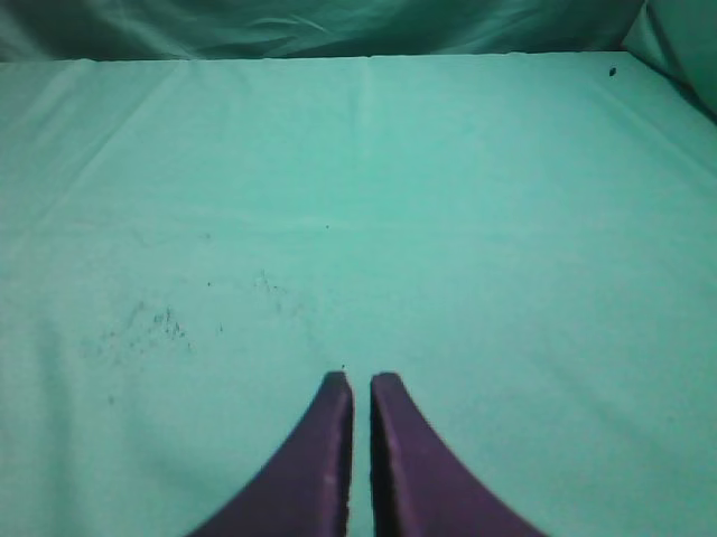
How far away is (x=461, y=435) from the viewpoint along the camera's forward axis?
259mm

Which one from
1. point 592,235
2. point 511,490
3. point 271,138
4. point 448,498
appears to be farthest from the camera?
point 271,138

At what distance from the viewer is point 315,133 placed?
511 millimetres

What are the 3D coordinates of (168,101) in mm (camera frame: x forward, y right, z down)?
(587, -204, -157)

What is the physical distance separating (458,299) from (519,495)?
12.0cm

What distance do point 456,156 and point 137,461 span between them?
0.327 m

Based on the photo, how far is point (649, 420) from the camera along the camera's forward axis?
260mm

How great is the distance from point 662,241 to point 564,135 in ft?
0.494

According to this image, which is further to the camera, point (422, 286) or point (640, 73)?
point (640, 73)

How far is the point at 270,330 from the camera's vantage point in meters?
0.319

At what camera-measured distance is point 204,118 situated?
1.810ft

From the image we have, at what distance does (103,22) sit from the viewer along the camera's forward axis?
701mm

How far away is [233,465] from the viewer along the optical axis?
25.5 cm

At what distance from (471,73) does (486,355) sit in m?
0.396

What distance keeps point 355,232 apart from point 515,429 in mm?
177

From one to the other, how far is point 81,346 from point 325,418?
0.276m

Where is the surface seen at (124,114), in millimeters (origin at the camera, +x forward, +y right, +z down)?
(567, -242, -137)

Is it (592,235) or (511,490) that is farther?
(592,235)

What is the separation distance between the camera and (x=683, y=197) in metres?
0.396

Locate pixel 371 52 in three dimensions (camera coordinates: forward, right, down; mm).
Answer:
(682, 13, -243)

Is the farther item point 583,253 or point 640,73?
point 640,73

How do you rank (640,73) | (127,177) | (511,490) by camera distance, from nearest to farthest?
(511,490) → (127,177) → (640,73)

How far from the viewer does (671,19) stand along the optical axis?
540 mm
